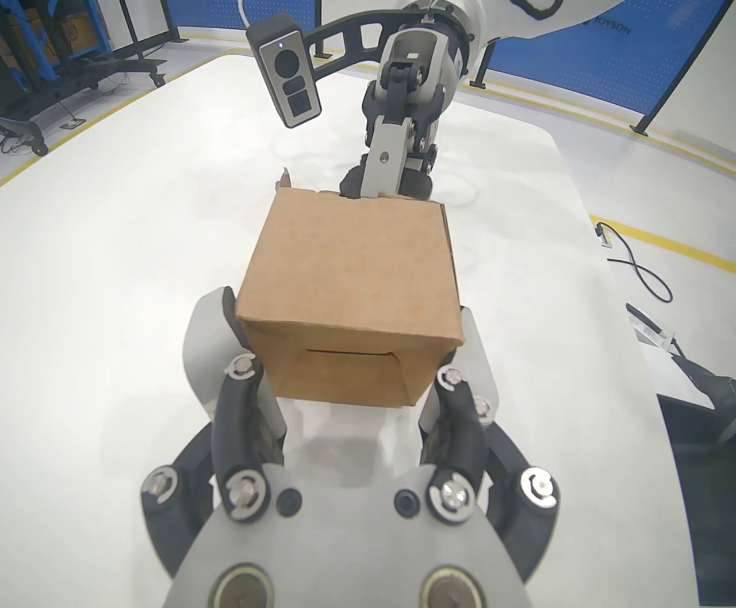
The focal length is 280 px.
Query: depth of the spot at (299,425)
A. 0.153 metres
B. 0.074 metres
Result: A.
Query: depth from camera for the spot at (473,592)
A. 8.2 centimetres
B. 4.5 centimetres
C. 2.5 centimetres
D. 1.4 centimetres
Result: B.
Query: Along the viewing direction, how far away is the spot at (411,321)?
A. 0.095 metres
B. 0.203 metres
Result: A.
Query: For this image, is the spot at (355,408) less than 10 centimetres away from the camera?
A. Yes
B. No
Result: B.
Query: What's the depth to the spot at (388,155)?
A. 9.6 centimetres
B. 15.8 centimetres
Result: B.
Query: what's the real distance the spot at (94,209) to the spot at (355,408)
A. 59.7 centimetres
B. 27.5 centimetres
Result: B.
